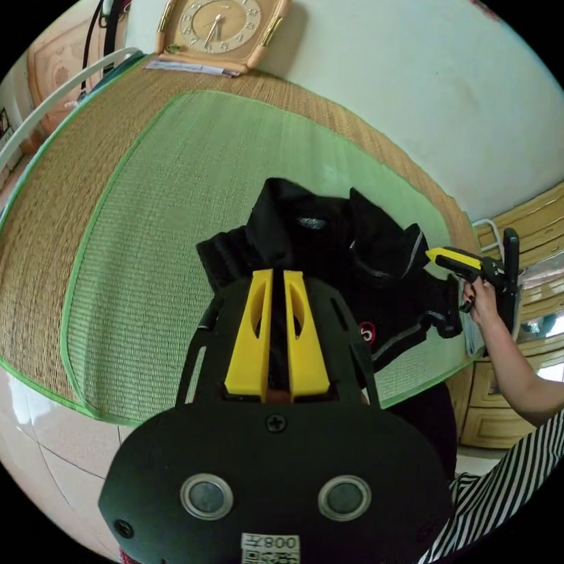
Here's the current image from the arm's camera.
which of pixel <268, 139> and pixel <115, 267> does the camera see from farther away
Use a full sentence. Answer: Depth comparison of pixel <268, 139> and pixel <115, 267>: the farther is pixel <268, 139>.
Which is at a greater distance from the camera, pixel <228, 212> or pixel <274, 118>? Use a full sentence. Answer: Between pixel <228, 212> and pixel <274, 118>, the greater distance from the camera belongs to pixel <274, 118>.
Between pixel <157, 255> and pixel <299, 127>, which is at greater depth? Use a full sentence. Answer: Of the pair pixel <157, 255> and pixel <299, 127>, the one farther out is pixel <299, 127>.
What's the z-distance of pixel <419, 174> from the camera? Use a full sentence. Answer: The estimated depth of pixel <419, 174> from the camera is 61.2 cm.
